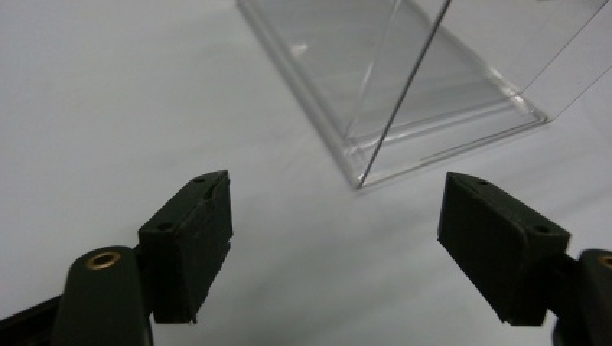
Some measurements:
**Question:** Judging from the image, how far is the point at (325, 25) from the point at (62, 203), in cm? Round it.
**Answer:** 20

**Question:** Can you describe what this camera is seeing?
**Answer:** A clear, see-through container or stand with thin walls rests on a plain white surface, partly cut off at the top of the view. Two dark gripper fingers reach in from the lower left and lower right, with an open gap between them.

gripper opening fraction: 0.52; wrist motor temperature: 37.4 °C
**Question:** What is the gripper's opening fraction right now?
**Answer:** The gripper's opening fraction is 0.52.

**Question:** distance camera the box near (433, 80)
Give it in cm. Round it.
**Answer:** 22

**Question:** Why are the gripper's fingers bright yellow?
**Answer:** They aren't yellow; they're dark, nearly black.

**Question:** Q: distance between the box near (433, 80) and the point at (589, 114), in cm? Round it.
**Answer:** 12

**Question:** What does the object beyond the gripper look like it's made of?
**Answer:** Clear plastic, probably acrylic.

